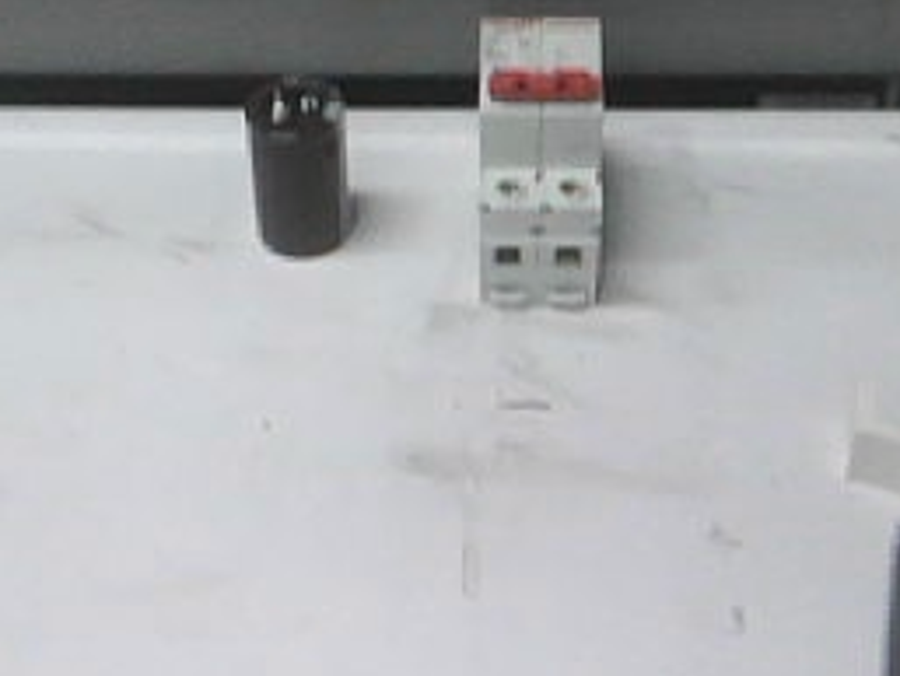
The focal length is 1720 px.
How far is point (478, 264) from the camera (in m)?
0.53
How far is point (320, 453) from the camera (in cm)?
47.5
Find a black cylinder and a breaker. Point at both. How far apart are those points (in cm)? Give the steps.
Black cylinder: pixel (295, 113), depth ≈ 50.4 cm
Breaker: pixel (537, 61), depth ≈ 48.8 cm
Difference across the image ≈ 7.1 cm
Depth difference = 50.4 − 48.8 = 1.6 cm
Total distance = √(difference across the image² + depth difference²) = √(7.1² + 1.6²) = 7.3 cm
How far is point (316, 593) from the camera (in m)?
0.44
